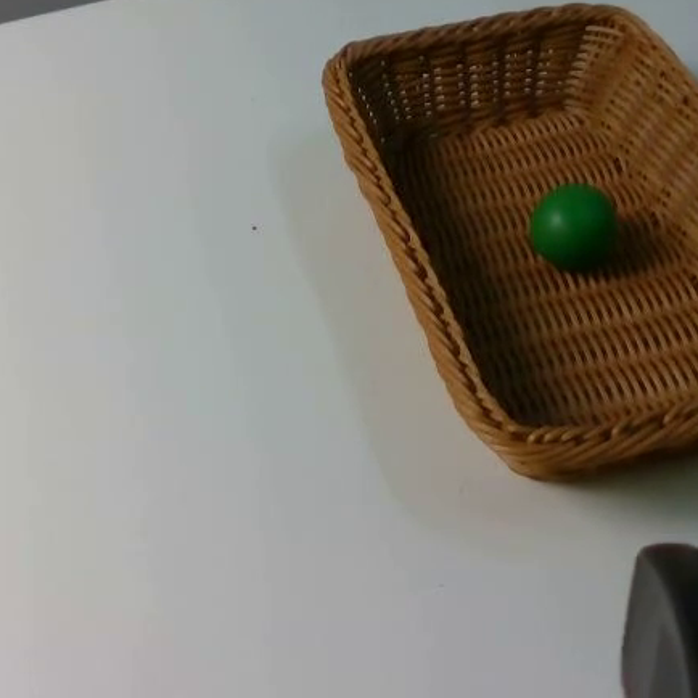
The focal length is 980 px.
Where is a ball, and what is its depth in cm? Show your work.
Position in the image: (573, 225)
Opposite edges: (528, 228), (618, 228)
Apparent size = 618 − 528 = 90 px
Real size ≈ 4.5 cm
Depth = focal length × real size / apparent size = 980 × 4.5 / 90 = 49.0 cm
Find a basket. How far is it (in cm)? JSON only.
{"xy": [401, 216], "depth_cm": 48.4}
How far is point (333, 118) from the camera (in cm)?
53.9
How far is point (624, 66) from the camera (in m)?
0.582
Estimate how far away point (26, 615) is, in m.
0.420
